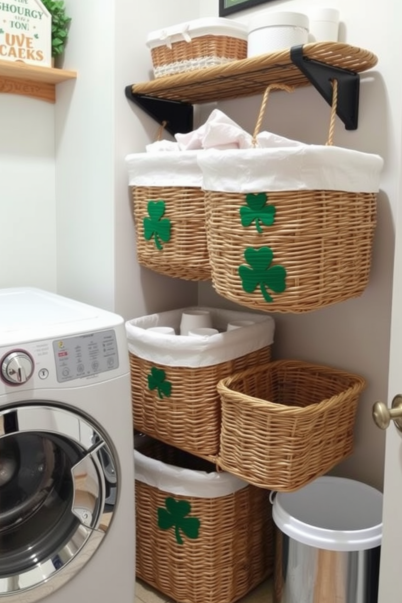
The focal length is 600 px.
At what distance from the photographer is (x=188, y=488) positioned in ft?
5.37

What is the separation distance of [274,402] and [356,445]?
266mm

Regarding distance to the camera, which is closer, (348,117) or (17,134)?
(348,117)

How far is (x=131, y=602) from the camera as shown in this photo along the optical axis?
1.57 m

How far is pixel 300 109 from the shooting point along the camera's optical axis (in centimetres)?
170

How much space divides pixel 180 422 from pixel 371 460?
0.55 meters

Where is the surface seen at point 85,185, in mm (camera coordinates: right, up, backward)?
(-369, 370, -1909)

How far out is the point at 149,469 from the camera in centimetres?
170

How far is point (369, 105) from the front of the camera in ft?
5.07

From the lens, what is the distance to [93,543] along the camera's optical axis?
145 centimetres

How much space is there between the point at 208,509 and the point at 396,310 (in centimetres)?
88

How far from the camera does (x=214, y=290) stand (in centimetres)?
204

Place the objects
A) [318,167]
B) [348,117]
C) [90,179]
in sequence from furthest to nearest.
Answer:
1. [90,179]
2. [348,117]
3. [318,167]

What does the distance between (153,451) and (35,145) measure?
1.09m

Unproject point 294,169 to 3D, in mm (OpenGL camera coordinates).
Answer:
(198, 279, -1263)

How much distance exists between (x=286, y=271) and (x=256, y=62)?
0.53 m

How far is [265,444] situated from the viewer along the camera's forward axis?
1.42m

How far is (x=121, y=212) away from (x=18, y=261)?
0.44m

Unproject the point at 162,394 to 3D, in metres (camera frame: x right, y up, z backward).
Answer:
(-0.11, -0.26, -1.64)

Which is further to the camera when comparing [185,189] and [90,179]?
[90,179]

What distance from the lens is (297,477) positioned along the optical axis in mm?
1435

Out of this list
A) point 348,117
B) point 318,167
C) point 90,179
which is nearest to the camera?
point 318,167
